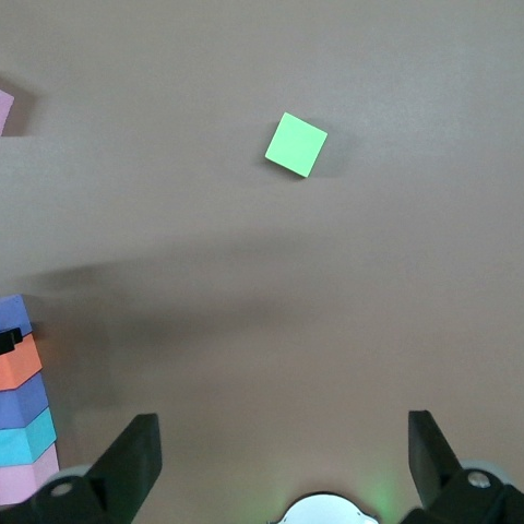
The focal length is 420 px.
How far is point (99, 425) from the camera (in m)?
0.680
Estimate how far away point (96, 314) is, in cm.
64.0
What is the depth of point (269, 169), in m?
0.597
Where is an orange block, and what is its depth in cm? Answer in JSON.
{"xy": [3, 371], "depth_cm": 58.3}
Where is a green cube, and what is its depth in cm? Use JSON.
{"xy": [297, 141], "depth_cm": 53.2}
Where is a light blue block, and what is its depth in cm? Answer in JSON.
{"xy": [19, 447], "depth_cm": 61.1}
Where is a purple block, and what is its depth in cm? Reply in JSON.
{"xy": [11, 408], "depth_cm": 59.9}
